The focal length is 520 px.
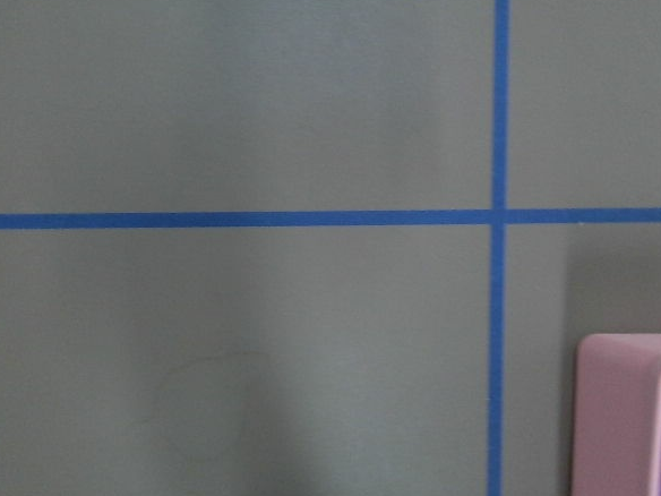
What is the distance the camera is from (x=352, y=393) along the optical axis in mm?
349

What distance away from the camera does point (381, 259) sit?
0.344 m

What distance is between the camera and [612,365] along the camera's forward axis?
0.325 metres

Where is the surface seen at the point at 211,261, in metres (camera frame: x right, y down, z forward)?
(-0.078, 0.009, 0.343)

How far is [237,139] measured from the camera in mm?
339

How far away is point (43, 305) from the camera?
344 mm

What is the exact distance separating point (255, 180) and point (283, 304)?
0.083 m

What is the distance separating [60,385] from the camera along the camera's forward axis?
347 millimetres

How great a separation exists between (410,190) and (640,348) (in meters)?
0.167

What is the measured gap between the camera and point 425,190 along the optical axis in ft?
1.121

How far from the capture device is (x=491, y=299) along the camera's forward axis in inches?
13.62

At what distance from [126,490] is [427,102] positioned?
32.6 cm

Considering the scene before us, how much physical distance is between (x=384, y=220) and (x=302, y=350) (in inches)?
4.00

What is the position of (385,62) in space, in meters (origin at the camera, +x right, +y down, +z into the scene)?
(0.035, -0.120, 0.337)

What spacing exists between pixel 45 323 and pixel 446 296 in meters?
0.264

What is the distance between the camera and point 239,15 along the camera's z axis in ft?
1.097

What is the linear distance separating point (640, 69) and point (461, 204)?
0.145 metres

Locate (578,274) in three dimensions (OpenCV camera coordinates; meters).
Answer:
(0.164, 0.018, 0.345)
